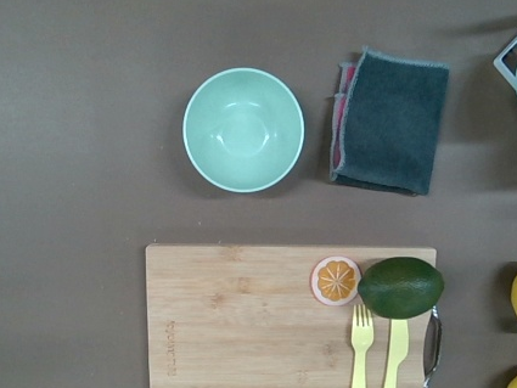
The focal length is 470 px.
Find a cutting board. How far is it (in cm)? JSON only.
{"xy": [252, 358], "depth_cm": 55.6}
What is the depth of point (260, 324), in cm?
54.8
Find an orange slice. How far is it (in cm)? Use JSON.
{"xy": [336, 275], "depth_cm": 53.5}
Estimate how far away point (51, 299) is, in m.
0.550
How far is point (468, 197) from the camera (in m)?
0.540
